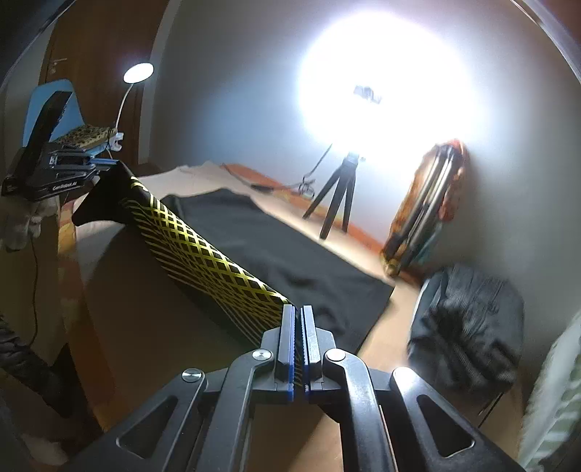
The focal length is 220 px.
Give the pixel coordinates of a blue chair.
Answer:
[40, 105]

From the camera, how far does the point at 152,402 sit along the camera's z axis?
0.049 m

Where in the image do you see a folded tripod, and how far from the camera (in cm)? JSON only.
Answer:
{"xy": [421, 218], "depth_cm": 42.2}

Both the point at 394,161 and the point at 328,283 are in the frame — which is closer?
the point at 328,283

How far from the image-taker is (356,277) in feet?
1.313

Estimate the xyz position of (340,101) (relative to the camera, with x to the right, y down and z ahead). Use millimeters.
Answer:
(126, -381, 475)

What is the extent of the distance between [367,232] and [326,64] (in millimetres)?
489

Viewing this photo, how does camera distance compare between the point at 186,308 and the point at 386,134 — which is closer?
the point at 186,308

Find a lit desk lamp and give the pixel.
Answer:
[138,73]

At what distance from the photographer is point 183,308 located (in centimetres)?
25.9

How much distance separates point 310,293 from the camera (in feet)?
1.082

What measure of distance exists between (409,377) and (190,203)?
0.503 m

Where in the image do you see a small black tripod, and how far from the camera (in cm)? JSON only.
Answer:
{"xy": [338, 196], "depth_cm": 46.6}

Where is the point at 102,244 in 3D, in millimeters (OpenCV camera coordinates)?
(-324, -9, 282)

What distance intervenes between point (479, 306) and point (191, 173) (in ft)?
2.621

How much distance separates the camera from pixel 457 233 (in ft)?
1.450

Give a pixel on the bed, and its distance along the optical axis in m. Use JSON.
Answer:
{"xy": [392, 320], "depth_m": 0.352}

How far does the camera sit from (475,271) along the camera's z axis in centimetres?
36.9

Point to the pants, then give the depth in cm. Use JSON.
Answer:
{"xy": [254, 236], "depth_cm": 42.4}

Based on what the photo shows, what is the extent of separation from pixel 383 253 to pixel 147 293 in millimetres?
482

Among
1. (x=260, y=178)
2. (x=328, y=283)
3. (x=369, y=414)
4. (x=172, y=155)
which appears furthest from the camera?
(x=172, y=155)

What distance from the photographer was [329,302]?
12.74 inches

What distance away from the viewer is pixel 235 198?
1.696ft
